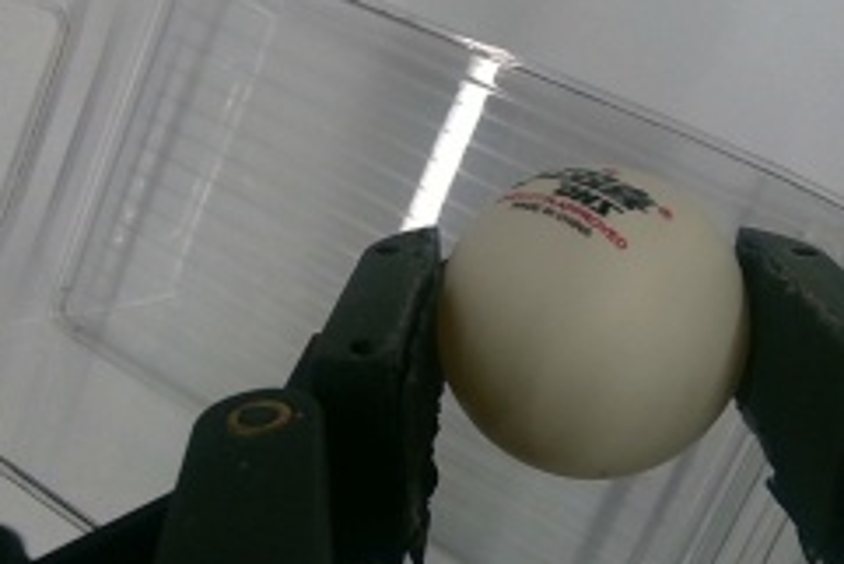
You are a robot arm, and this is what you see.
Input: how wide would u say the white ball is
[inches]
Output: 1.3 in
